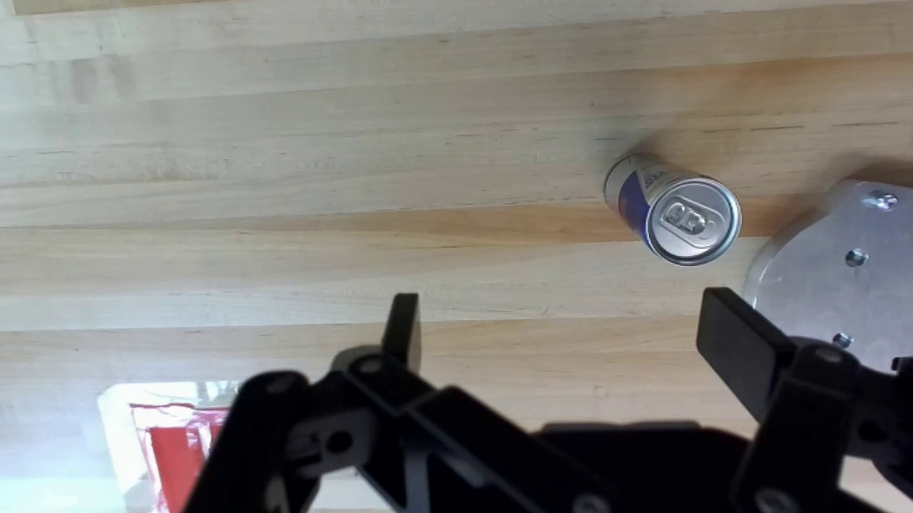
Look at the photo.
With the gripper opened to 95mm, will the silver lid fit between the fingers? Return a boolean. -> True
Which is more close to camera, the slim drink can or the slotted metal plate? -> slim drink can
